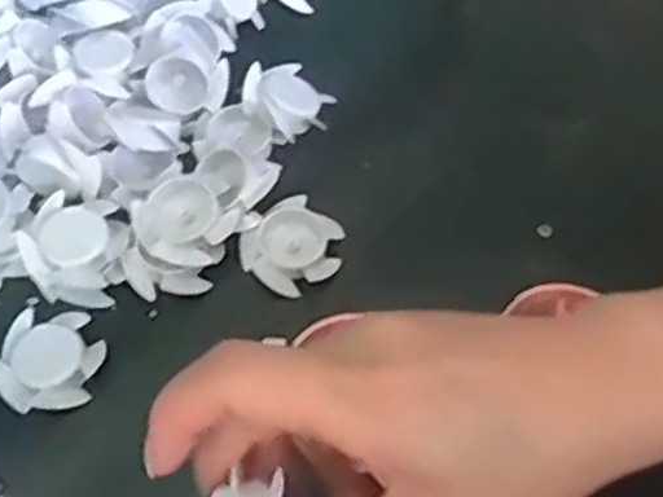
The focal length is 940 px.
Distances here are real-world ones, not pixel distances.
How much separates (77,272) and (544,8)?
258 mm

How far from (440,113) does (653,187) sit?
0.100 meters

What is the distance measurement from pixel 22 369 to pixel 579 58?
0.281 m

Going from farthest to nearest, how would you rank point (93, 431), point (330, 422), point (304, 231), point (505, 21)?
point (505, 21), point (304, 231), point (93, 431), point (330, 422)

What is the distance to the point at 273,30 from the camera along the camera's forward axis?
1.473 feet

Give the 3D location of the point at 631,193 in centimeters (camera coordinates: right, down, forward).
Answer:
(13.2, -2.4, 41.5)

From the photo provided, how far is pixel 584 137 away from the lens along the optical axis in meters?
0.421

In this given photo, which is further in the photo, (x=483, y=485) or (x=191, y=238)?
(x=191, y=238)

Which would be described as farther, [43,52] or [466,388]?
[43,52]

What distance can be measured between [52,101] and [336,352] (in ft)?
0.656

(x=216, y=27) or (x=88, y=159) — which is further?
(x=216, y=27)

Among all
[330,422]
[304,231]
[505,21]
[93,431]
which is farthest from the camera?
[505,21]

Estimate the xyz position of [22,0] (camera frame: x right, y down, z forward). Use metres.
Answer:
(-0.137, -0.110, 0.414)

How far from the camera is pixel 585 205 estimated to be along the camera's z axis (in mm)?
421

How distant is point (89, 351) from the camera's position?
1.187ft

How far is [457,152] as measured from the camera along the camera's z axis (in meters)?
0.434

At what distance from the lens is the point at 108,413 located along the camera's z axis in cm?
35.7

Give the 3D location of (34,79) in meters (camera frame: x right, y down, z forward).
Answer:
(-0.127, -0.072, 0.398)

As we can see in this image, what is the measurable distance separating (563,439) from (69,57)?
10.69 inches

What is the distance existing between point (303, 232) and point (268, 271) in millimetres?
26

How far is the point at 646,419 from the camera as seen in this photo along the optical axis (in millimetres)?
268

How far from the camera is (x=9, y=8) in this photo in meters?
0.410

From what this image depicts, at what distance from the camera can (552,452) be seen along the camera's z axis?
0.818ft
